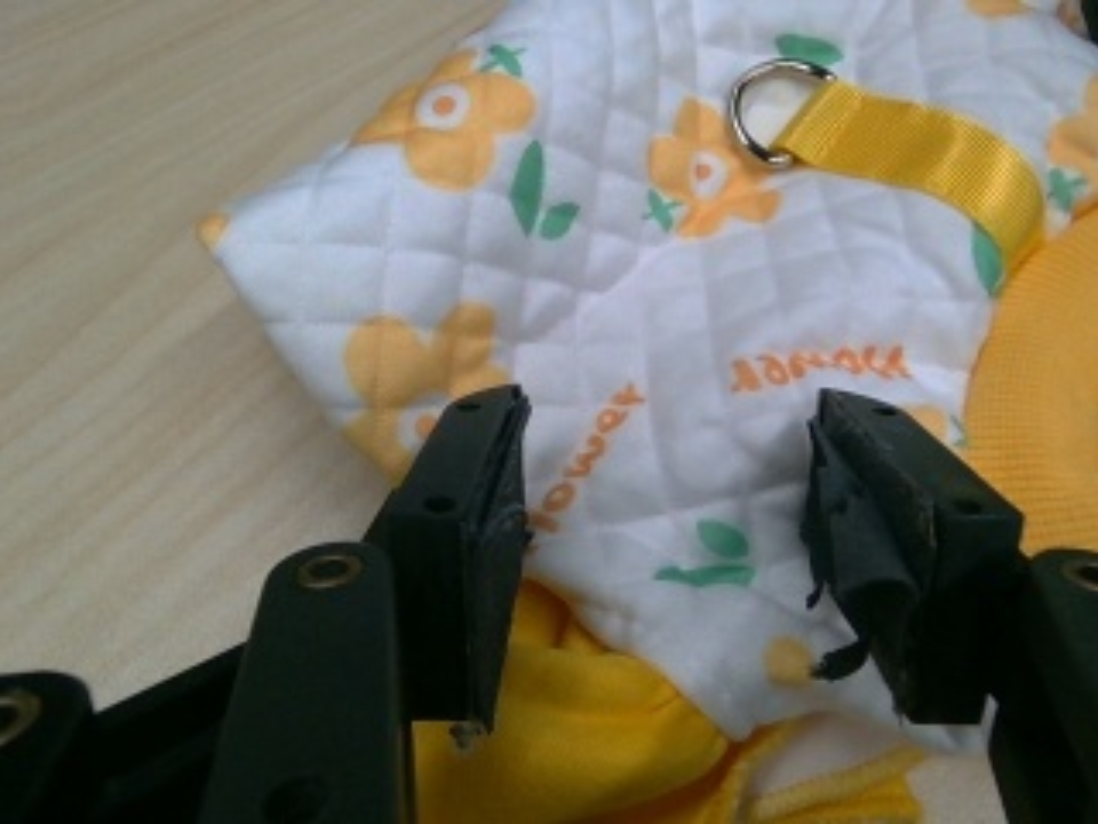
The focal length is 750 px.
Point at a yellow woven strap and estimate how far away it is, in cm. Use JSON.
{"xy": [866, 135], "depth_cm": 13.5}
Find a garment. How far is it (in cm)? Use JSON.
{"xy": [540, 238], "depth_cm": 12.2}
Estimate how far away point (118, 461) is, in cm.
12.9
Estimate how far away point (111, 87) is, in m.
0.175
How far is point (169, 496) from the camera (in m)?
0.126
